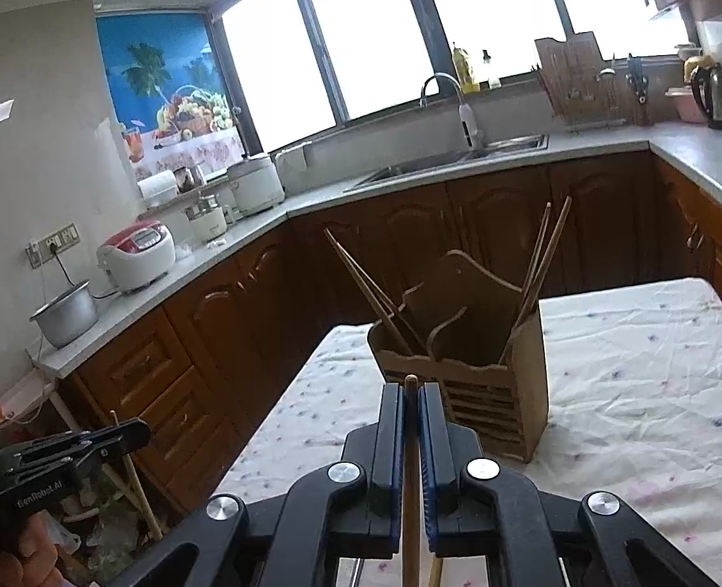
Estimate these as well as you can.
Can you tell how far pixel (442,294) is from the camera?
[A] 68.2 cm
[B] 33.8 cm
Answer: B
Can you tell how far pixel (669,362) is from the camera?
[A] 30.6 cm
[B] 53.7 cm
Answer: A
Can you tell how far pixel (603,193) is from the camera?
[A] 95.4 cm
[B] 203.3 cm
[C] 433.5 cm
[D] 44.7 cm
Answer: A
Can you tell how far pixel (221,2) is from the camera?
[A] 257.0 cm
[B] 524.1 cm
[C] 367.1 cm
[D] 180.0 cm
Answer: D
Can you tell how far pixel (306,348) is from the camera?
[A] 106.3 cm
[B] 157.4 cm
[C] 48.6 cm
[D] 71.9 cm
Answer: B
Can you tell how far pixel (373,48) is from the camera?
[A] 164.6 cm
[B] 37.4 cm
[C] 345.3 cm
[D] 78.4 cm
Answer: A
